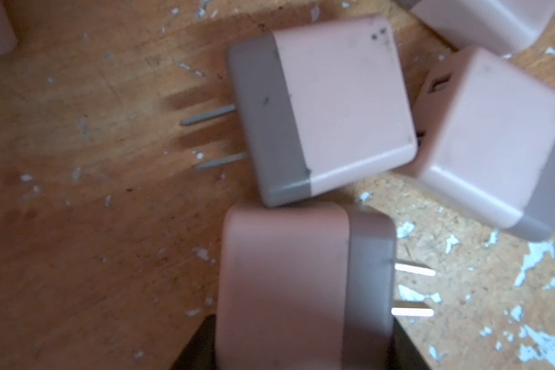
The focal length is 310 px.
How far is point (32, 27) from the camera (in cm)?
9.1
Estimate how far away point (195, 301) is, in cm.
10.0
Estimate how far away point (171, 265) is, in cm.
9.9
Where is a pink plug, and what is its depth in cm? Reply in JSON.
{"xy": [304, 293], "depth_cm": 7.8}
